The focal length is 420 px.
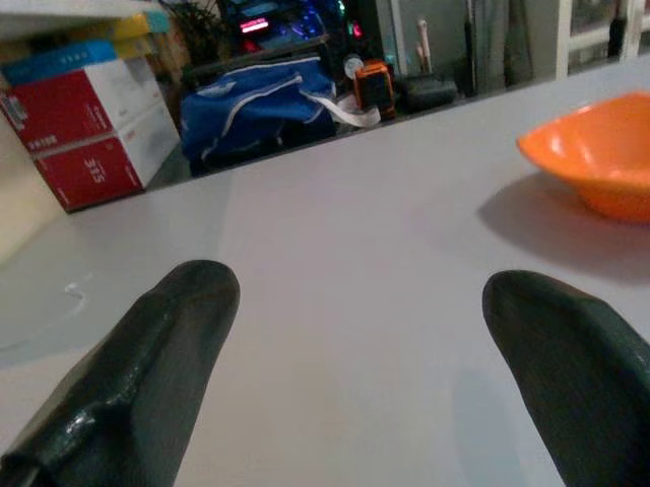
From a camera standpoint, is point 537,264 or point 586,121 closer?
point 537,264

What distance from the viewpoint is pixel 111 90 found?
677 mm

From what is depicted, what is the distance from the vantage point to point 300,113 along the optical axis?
2.333ft

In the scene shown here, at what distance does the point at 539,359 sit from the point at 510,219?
0.298 m

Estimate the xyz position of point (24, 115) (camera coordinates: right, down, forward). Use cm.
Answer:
(-46.9, -20.2, 62.7)

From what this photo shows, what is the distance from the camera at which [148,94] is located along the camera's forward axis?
843 millimetres

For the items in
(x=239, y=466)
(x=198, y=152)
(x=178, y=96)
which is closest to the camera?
(x=239, y=466)

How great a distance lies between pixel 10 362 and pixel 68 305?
73 mm

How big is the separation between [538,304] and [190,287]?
0.223 feet

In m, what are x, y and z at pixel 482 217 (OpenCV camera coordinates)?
(0.136, -0.025, 0.365)

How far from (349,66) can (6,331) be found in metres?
0.776

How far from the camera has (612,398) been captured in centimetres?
6.2

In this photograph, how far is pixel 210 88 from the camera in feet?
2.386

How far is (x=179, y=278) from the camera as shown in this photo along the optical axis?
0.269ft

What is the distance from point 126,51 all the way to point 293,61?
1.015ft

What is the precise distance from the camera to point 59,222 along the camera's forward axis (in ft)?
2.109

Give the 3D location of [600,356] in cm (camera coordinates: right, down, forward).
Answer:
(4.2, 1.7, 6.4)

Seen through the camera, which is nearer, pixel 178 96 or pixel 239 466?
pixel 239 466

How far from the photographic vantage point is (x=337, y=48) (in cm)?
94.2

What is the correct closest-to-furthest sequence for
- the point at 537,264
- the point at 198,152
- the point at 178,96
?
1. the point at 537,264
2. the point at 198,152
3. the point at 178,96

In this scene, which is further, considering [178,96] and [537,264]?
[178,96]

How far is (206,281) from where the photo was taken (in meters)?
0.086

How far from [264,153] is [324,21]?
548 millimetres
